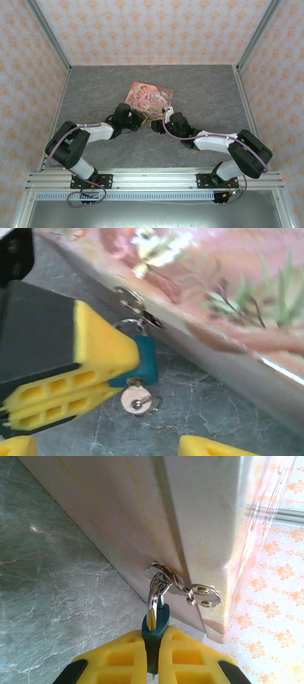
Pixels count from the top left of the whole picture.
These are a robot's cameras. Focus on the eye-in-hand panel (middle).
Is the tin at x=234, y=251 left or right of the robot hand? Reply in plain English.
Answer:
Right for the tin at x=234, y=251.
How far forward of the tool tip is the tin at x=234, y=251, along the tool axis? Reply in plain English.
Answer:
About 2.9 inches along the axis.
